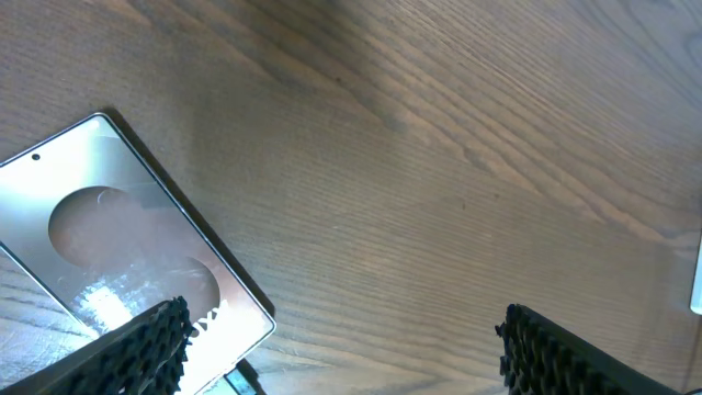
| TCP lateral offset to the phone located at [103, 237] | Left 14 cm |
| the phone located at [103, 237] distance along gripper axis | 10 cm |
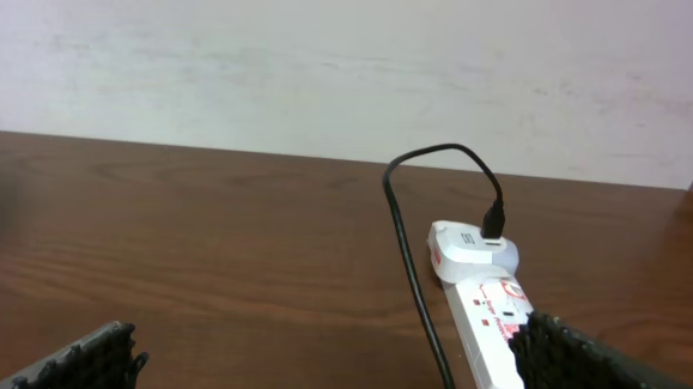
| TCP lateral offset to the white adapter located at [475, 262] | Right 13 cm |
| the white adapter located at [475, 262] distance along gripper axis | 21 cm |
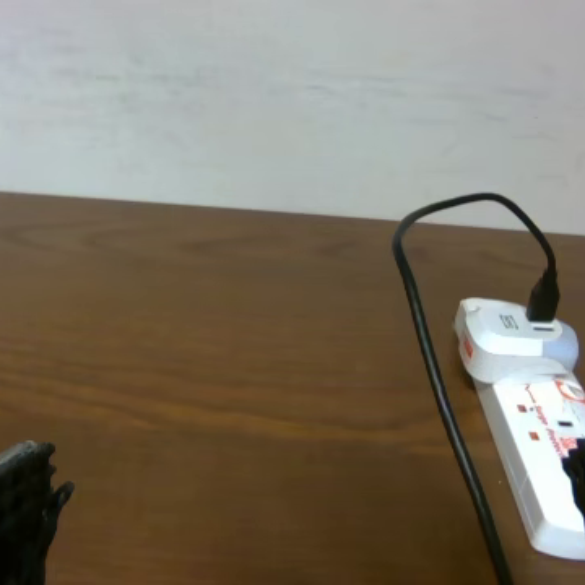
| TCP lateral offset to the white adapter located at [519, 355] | Right 14 cm |
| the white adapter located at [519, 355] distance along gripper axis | 21 cm |
